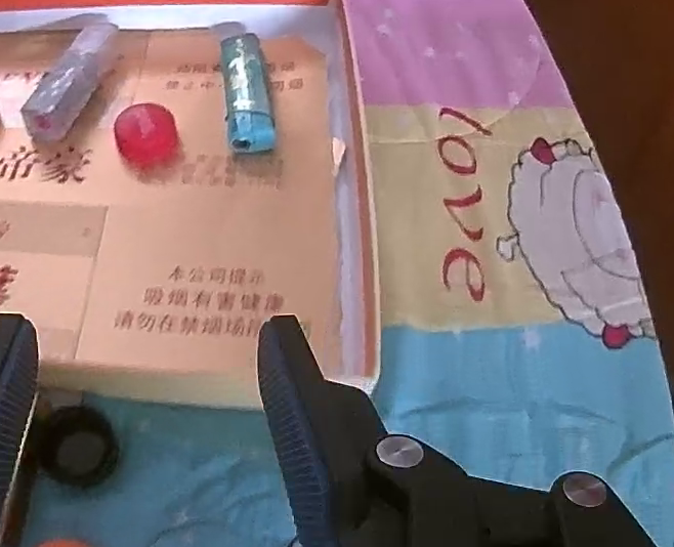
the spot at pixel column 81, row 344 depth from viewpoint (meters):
0.232
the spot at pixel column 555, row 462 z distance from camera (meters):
0.231
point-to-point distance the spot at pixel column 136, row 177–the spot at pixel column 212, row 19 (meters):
0.117
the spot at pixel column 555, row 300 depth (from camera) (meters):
0.270
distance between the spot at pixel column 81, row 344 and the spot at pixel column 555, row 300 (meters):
0.200
